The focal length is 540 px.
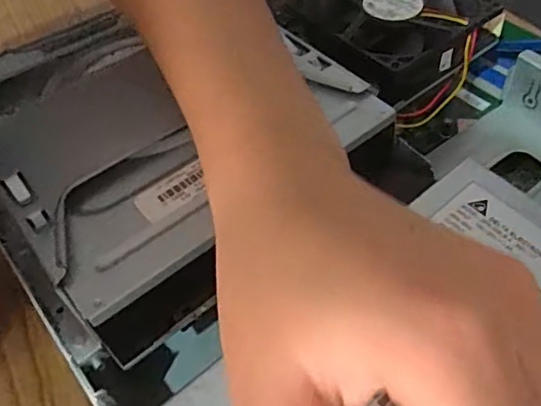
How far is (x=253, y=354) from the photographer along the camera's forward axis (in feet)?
0.40

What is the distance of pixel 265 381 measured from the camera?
0.388 ft

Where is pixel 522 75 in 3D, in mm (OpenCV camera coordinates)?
(150, -75, 294)

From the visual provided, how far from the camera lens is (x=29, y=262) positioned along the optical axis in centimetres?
25.9

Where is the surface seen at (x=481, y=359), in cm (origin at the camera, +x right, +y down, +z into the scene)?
(3.6, 2.6, 9.0)

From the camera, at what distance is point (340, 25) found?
0.954 feet

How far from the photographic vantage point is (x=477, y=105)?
337 mm

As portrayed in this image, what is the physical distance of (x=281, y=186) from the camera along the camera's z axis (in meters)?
0.14

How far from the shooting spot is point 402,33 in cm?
28.2

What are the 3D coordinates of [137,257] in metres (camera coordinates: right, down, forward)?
(-0.044, 0.018, 0.203)

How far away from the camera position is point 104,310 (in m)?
0.19

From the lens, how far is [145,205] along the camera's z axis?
0.22 meters
